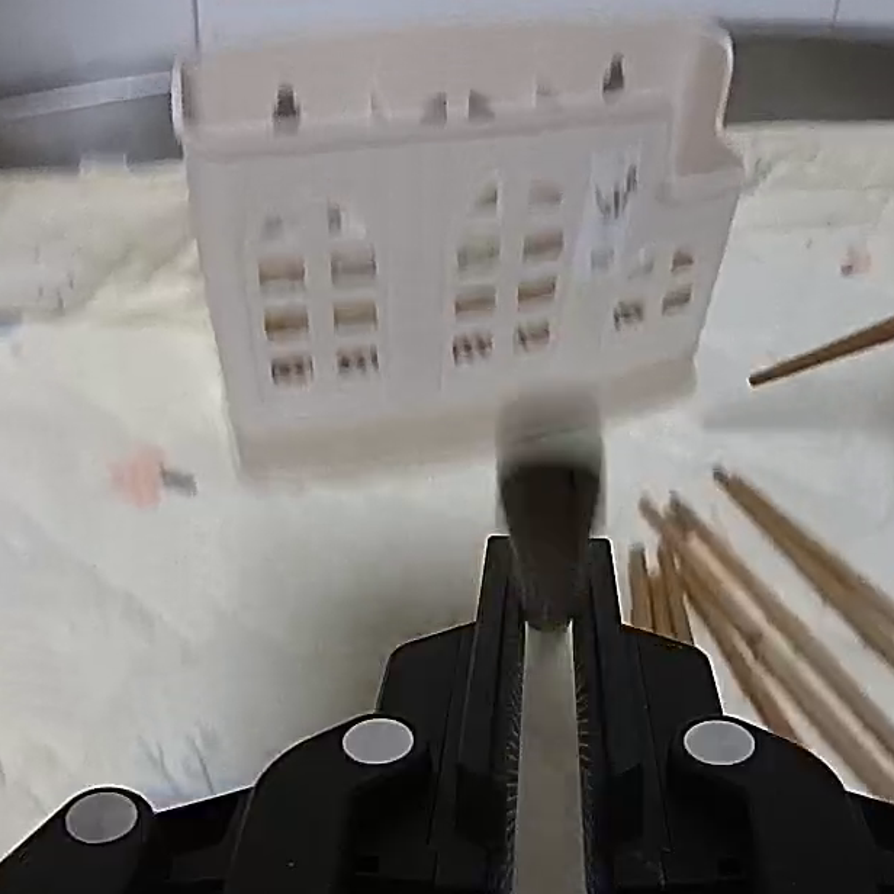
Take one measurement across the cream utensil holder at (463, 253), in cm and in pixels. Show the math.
Actual span ≈ 15.4 cm
Opposite edges: (450, 24), (484, 448)
Span in pixels = √((484 − 450)² + (448 − 24)²) = 425 px
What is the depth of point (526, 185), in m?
0.267
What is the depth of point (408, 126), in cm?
24.0
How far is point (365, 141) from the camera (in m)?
0.239
